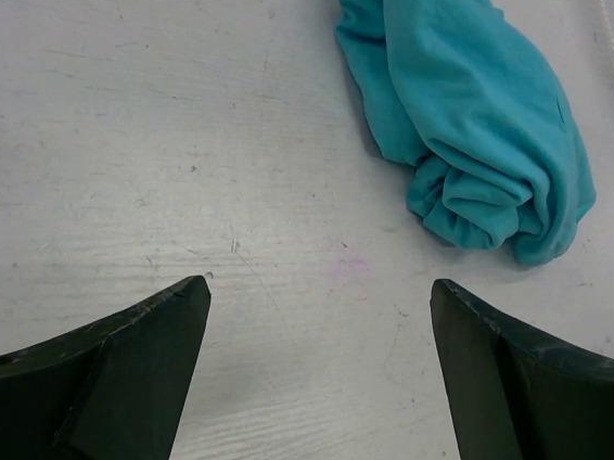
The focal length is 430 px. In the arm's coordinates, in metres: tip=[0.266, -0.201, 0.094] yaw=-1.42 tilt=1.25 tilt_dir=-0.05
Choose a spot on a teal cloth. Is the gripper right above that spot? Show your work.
Teal cloth: at (467, 105)
Where the gripper would land: (241, 313)
Gap right in the picture ≈ 0.097 m
Gap up in the picture ≈ 0.114 m
Picture right, in the arm's axes = (cos(yaw), sin(yaw)) = (cos(-1.42), sin(-1.42)) = (0.150, -0.989)
Picture up, in the arm's axes = (-sin(yaw), cos(yaw)) = (0.989, 0.150)
Move = gap right × picture right + gap up × picture up = 0.097 × (0.150, -0.989) + 0.114 × (0.989, 0.150) = (0.127, -0.079) m
Target = tip + move = (0.266, -0.201) + (0.127, -0.079) = (0.393, -0.280) m
Length of the move = √(0.127² + (-0.079)²) = 0.150 m
Lined up (within 0.02 m)? 0.150 ≥ 0.02, so no
